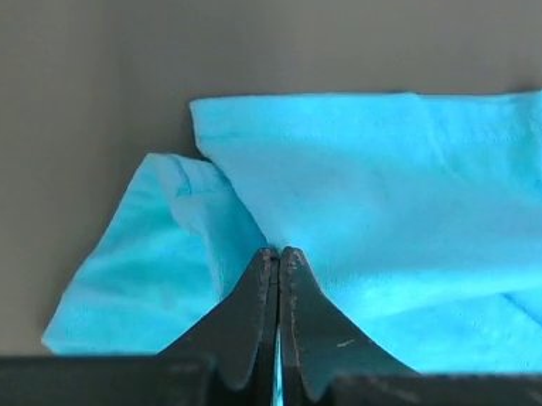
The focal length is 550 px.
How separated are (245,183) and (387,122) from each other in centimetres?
6.6

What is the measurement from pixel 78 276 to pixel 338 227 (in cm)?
10.7

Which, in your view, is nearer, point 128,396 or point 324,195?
point 128,396

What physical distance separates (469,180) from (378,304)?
0.221 feet

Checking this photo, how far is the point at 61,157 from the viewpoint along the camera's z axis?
0.756 feet

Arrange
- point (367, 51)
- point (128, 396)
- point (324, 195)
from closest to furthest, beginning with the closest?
point (128, 396) < point (324, 195) < point (367, 51)

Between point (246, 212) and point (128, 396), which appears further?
point (246, 212)

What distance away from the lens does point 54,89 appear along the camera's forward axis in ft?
0.753

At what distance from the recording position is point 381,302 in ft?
0.716

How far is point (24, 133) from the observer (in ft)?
0.750

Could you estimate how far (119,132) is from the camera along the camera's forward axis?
23.2 centimetres

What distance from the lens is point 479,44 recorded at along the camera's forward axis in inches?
9.75

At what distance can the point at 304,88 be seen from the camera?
239 mm

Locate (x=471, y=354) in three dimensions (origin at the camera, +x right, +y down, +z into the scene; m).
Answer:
(0.084, 0.063, 0.230)

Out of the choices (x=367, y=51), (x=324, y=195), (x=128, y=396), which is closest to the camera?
(x=128, y=396)

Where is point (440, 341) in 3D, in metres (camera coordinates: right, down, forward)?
(0.070, 0.057, 0.228)

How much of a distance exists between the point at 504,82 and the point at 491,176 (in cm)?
4.7

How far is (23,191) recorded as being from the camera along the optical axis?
0.229 meters

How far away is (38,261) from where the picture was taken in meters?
0.230

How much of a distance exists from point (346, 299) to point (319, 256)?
2.0 cm

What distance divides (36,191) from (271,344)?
17.5 cm

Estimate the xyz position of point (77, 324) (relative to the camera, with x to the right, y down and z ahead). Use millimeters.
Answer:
(-78, 49, 225)

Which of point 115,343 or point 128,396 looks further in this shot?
point 115,343
